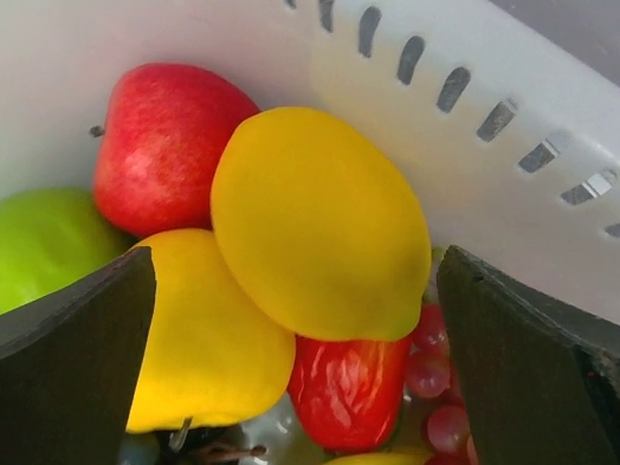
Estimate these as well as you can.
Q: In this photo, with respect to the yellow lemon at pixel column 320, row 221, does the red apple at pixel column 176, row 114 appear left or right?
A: Left.
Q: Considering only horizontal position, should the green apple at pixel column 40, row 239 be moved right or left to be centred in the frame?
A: Right.
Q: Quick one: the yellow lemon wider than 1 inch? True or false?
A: True.
